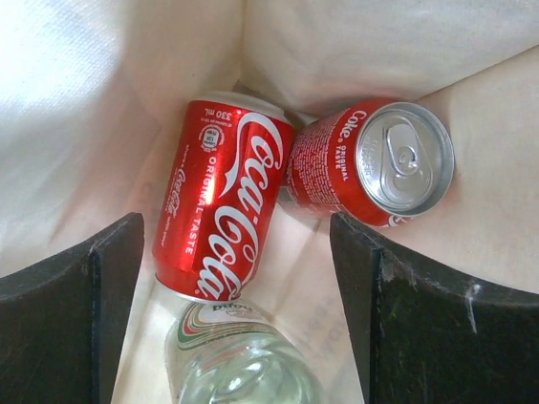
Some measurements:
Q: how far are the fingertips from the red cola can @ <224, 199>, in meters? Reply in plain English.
Distance from the claw tips to the red cola can @ <224, 199> is estimated at 0.054m.
